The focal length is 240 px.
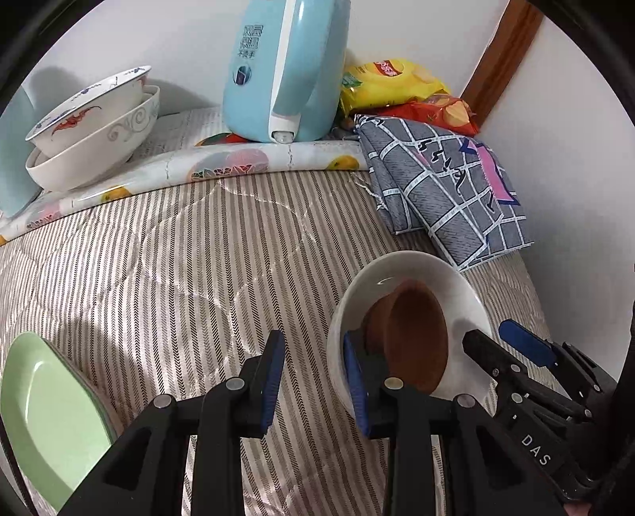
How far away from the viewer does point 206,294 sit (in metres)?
0.171

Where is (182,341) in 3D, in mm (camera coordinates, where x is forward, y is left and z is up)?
(150, 92, -46)

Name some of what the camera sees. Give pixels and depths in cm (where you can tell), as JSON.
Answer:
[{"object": "bowl", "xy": [397, 270], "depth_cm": 15.1}, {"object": "light-blue kettle", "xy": [282, 68]}, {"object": "green plate", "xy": [52, 417]}, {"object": "patterned mat", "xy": [238, 163], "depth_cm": 20.7}, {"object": "dish", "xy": [417, 337], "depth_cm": 14.3}]

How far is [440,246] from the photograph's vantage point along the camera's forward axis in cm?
19.8

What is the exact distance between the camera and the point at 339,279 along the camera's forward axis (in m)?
0.198

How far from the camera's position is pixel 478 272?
9.57 inches

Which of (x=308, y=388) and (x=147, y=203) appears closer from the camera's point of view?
(x=308, y=388)

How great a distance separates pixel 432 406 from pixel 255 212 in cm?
19.9

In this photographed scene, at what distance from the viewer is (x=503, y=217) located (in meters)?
0.265

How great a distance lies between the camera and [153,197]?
0.196 meters

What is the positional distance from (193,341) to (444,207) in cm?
22.9

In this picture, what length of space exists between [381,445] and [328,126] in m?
0.334

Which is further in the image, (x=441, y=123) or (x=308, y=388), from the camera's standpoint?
(x=441, y=123)

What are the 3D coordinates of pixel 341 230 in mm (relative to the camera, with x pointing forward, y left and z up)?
(223, -26, 42)

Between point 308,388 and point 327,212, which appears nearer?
point 308,388

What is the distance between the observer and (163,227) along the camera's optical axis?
185 millimetres

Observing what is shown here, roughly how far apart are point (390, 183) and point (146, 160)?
26.0 cm

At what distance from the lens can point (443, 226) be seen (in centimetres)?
19.0
